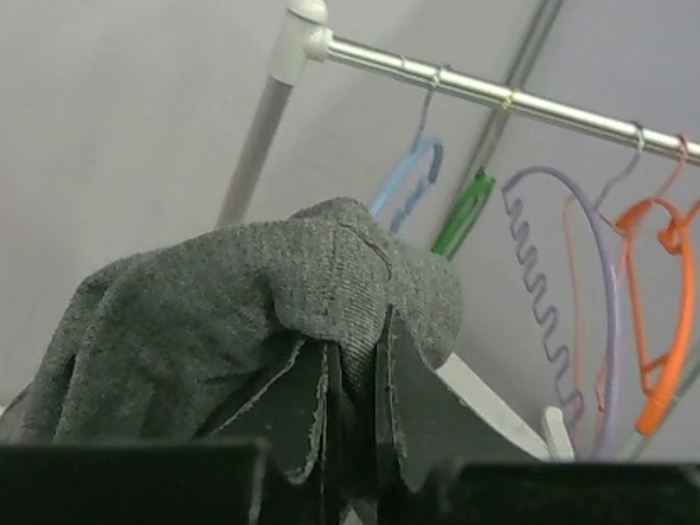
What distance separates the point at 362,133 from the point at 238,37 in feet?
0.859

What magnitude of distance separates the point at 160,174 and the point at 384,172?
36.5cm

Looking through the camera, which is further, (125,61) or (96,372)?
(125,61)

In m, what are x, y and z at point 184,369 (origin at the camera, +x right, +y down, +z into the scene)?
(-0.032, 0.021, 0.130)

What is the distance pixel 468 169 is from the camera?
1102 mm

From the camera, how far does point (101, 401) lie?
131 millimetres

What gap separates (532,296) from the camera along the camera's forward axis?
1071mm

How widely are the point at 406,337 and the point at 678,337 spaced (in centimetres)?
47.2

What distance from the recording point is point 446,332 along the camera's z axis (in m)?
0.160

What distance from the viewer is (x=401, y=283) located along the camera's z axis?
137 millimetres

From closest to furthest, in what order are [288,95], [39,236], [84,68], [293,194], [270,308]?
[270,308] → [288,95] → [84,68] → [39,236] → [293,194]

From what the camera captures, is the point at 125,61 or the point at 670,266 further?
the point at 670,266

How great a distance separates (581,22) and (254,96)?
50.2cm

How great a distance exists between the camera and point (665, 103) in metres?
0.856

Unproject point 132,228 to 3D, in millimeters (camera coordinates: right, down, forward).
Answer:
(-249, -40, 760)

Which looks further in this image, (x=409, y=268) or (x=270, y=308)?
(x=409, y=268)

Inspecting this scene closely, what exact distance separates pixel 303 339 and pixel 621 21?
3.019 feet

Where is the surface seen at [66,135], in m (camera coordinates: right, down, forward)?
(-0.275, -0.124, 0.642)

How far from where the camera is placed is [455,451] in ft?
0.113

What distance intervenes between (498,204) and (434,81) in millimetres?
621

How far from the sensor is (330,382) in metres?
0.101

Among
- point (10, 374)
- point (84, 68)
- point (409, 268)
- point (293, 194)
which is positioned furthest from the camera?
point (293, 194)

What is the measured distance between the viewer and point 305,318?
0.387ft
